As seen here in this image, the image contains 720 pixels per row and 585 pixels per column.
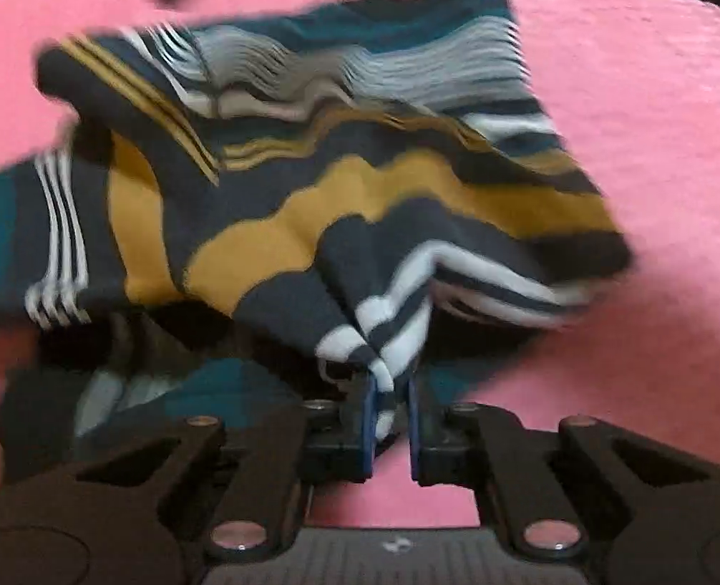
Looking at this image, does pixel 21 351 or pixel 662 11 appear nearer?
pixel 21 351

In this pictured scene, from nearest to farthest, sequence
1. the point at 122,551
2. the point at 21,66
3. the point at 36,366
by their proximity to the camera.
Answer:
1. the point at 122,551
2. the point at 36,366
3. the point at 21,66

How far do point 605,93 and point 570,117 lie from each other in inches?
2.15

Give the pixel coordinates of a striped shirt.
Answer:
(333, 170)

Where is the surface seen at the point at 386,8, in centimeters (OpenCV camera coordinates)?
(1.8, -22.1, 37.8)

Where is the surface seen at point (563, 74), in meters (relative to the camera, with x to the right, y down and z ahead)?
(0.169, -0.182, 0.402)

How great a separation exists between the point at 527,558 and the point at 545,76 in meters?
0.420

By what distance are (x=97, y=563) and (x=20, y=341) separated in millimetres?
288

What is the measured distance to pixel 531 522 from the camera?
0.209ft

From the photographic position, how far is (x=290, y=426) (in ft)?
0.317

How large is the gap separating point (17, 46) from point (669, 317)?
58.4 centimetres

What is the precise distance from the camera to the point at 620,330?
0.307 m

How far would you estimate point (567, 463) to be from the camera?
84 millimetres

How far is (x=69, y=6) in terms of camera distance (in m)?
0.407

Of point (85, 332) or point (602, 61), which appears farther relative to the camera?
point (602, 61)

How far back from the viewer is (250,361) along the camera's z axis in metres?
0.275

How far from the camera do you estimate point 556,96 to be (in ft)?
1.280

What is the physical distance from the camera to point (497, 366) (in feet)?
0.961
